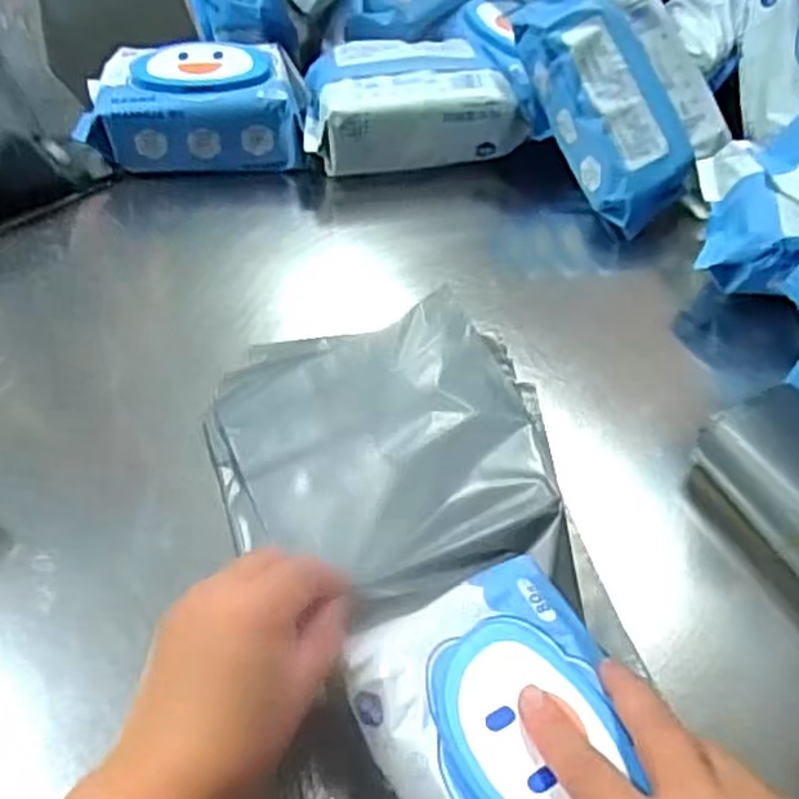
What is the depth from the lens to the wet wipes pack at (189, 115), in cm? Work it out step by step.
Edges: (82, 114), (305, 110)
True size parallel to the image plane ≈ 19.1 cm
Size in pixels = √((305 − 82)² + (114 − 110)²) = 223 px
Focal length ≈ 820 px
Distance from the camera = focal length × true size / size in pixels = 820 × 19.1 / 223 = 70.2 cm
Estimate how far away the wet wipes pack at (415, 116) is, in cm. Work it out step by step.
Edges: (303, 142), (528, 123)
True size parallel to the image plane ≈ 19.3 cm
Size in pixels = √((528 − 303)² + (142 − 123)²) = 226 px
Distance from the camera = focal length × true size / size in pixels = 820 × 19.3 / 226 = 70.0 cm
